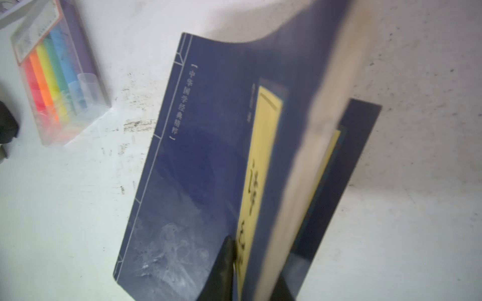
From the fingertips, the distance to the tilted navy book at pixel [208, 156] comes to 5.4cm.
